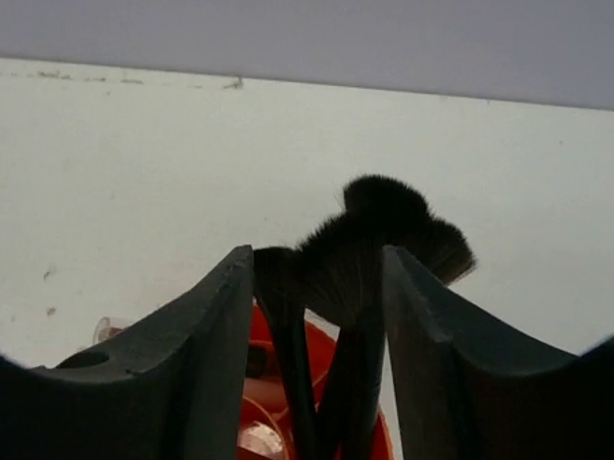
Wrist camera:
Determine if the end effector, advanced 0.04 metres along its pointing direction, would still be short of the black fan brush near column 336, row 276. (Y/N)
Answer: N
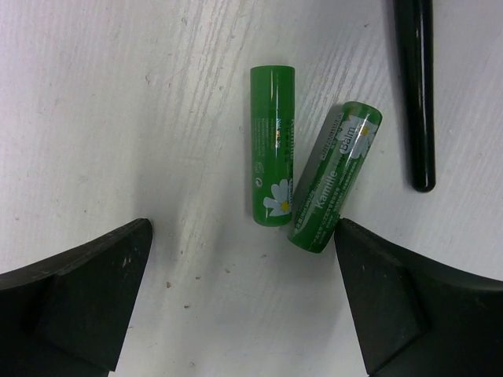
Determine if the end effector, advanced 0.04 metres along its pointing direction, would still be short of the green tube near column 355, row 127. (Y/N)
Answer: N
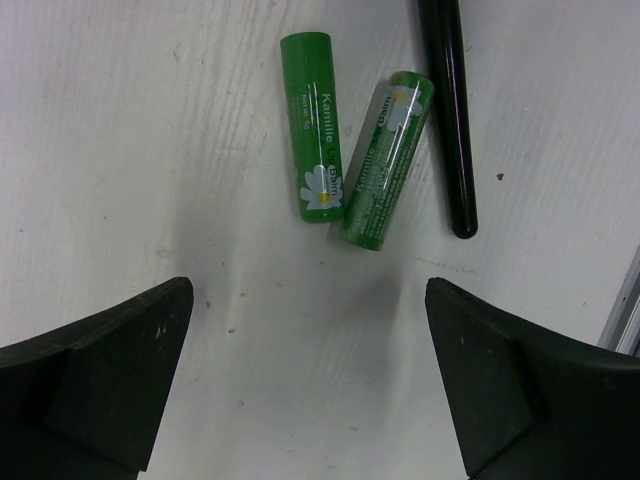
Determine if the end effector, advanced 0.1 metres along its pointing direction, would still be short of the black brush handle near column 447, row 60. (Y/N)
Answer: N
